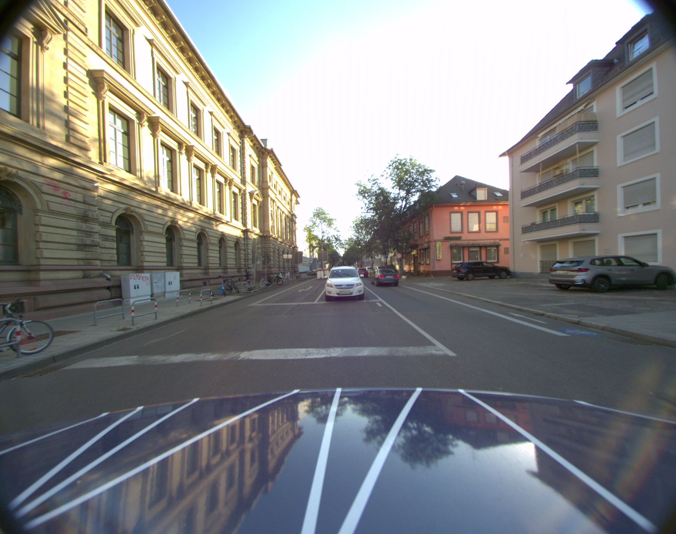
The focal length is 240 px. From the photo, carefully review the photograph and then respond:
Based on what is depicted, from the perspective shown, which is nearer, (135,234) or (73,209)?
(73,209)

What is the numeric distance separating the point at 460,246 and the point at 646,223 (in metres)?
15.2

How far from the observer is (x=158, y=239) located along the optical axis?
1323 centimetres

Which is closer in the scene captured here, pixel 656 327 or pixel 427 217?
pixel 656 327

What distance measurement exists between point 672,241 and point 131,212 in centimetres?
2517

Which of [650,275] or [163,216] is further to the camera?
[163,216]

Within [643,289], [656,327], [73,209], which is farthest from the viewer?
[643,289]

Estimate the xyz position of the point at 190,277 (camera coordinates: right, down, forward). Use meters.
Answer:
(-9.85, 0.50, 15.72)

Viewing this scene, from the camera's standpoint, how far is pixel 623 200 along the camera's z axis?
12.7 meters

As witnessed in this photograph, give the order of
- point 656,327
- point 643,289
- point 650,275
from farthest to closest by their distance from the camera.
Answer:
1. point 643,289
2. point 650,275
3. point 656,327

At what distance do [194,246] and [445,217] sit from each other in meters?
24.9

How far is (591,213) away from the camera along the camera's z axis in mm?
14699

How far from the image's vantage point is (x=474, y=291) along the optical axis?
45.8 feet

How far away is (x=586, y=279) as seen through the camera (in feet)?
33.7

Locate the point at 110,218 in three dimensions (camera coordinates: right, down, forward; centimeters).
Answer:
(-1006, -225, 1046)

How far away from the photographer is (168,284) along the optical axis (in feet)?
42.4

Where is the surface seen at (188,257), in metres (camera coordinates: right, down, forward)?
(-9.97, -0.78, 15.65)

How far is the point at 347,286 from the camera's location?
10.7 meters

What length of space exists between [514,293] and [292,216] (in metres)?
39.1

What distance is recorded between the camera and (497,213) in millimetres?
27150

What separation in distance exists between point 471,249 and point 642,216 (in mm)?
15375

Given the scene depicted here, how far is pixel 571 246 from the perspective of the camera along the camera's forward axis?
15.6 m

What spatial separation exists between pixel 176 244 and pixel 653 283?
24457 millimetres
